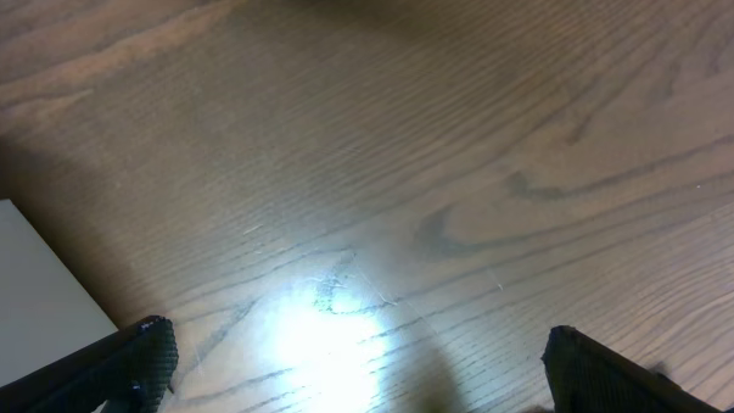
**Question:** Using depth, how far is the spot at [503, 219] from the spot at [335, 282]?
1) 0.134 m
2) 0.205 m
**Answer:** 1)

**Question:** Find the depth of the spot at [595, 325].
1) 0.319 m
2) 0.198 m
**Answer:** 1)

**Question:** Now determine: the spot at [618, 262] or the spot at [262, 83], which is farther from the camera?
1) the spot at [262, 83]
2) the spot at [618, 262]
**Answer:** 2)

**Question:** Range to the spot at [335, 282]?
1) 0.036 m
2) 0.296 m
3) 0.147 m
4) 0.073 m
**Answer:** 2)

